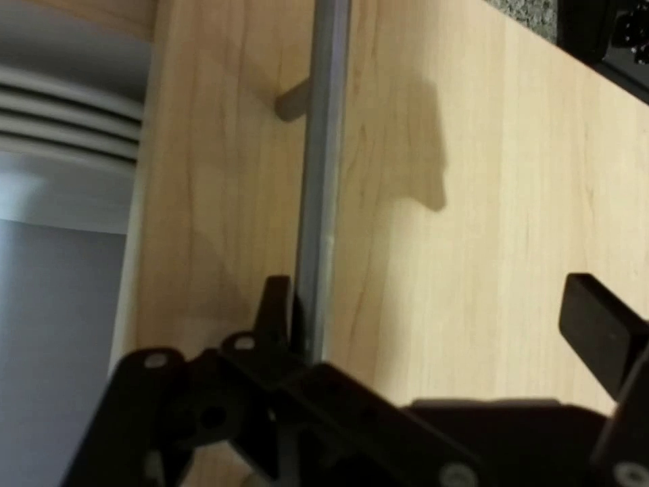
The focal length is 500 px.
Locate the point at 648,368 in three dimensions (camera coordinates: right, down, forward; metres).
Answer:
(0.064, 0.025, 0.097)

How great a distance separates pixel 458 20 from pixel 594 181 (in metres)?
0.135

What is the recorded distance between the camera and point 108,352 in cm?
40.9

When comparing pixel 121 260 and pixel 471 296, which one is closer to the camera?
pixel 471 296

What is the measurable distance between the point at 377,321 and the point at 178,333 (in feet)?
0.273

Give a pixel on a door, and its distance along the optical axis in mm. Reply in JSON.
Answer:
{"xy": [512, 237], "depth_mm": 253}

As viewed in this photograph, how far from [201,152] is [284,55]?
0.053 metres

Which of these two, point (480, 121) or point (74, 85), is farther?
point (480, 121)

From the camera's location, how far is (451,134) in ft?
0.769

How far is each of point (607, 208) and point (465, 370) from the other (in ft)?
0.513

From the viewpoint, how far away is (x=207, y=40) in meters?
0.172

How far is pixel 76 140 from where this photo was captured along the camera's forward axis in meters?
0.188

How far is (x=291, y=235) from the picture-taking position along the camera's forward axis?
0.602 ft

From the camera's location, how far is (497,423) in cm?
9.1

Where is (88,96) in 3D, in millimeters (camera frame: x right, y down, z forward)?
(-87, -54, 186)

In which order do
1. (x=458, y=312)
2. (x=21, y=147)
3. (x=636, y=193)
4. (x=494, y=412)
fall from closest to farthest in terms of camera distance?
(x=494, y=412) < (x=21, y=147) < (x=458, y=312) < (x=636, y=193)

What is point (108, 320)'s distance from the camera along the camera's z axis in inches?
16.08

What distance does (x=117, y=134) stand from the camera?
7.81 inches
